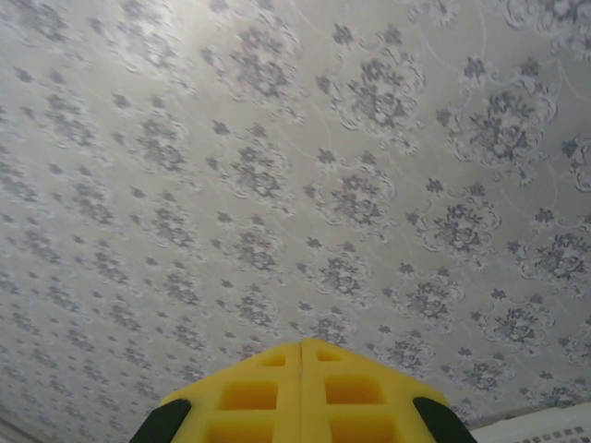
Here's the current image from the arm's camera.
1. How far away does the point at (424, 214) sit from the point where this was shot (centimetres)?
I'd estimate 29.6 centimetres.
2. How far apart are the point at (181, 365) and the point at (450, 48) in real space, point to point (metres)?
0.489 metres or so.
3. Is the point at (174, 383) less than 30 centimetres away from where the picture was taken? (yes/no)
no
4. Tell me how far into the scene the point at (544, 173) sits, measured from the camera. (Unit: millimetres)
Roughly 258 millimetres.
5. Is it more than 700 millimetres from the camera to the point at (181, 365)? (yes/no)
no
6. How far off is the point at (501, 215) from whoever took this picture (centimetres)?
I'd estimate 28.2 centimetres.
